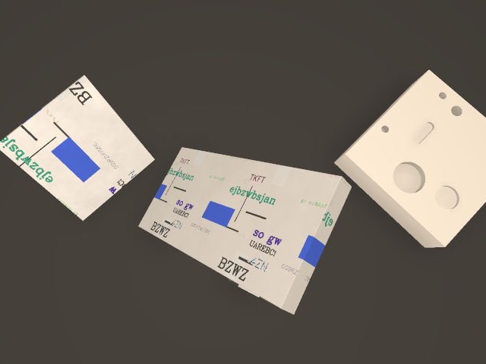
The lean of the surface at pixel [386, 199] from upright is 0 degrees.
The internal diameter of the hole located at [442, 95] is 10 millimeters.
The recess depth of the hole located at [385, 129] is 11 millimeters.
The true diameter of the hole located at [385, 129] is 10 millimeters.
